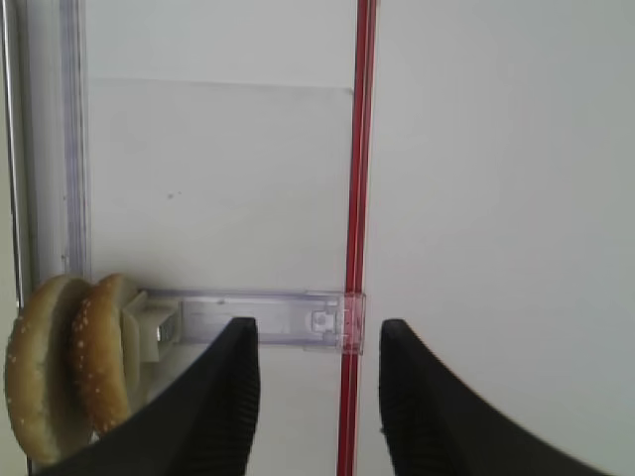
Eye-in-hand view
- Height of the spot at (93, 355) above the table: 3 in
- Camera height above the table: 11 in
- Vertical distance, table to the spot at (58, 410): 3 in
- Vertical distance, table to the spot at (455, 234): 0 in
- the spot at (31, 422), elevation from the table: 4 in
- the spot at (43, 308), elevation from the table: 3 in
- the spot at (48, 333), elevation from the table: 3 in
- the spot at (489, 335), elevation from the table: 0 in
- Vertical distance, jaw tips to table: 7 in
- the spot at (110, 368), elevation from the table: 3 in
